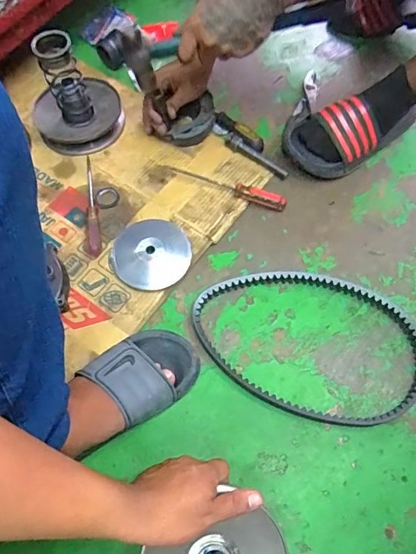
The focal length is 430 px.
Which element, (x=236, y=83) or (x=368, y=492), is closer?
(x=368, y=492)

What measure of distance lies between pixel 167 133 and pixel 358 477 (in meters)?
0.608

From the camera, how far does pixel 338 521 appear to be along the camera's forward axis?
516 millimetres

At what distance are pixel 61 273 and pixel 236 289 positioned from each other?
26.8 cm

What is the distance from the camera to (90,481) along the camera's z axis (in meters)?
0.355

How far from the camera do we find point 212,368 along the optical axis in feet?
2.017

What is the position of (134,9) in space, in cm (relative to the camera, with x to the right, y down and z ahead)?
(-14.8, -54.1, 95.0)

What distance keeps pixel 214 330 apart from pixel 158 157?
31.8cm

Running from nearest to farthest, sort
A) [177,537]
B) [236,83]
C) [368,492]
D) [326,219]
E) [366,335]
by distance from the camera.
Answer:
[177,537]
[368,492]
[366,335]
[326,219]
[236,83]

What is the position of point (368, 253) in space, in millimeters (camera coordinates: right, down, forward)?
(253, -35, 687)

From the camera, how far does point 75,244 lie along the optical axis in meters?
0.691

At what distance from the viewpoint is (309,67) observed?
2.820 ft

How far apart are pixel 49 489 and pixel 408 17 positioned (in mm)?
973

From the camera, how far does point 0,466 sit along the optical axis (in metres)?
0.297

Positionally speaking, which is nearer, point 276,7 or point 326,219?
point 276,7

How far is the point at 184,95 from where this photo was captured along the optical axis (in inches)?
29.11

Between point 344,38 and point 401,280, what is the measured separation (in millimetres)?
519

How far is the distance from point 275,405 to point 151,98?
0.500 metres

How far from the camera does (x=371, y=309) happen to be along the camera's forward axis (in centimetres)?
64.3

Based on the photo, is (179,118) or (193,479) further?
(179,118)

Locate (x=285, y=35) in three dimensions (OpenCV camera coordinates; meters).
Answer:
(0.149, -0.456, 0.875)

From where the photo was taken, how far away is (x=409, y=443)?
21.84 inches

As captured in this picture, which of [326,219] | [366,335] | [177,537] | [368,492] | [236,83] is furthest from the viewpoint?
[236,83]
